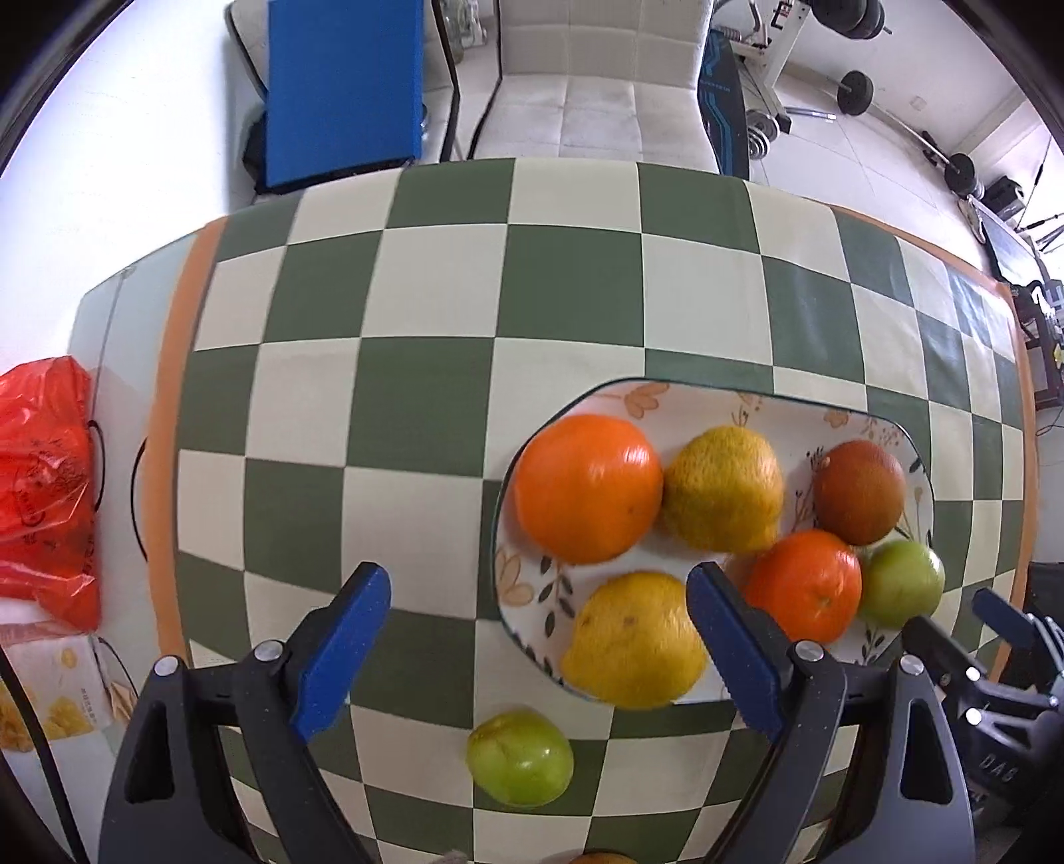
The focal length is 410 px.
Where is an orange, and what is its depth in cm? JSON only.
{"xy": [589, 481], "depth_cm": 14.2}
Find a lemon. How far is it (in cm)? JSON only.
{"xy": [637, 652], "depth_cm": 13.4}
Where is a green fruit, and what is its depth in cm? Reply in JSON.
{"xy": [519, 757], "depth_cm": 15.1}
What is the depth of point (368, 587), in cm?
9.8
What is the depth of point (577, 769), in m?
0.19
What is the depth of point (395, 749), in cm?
19.7
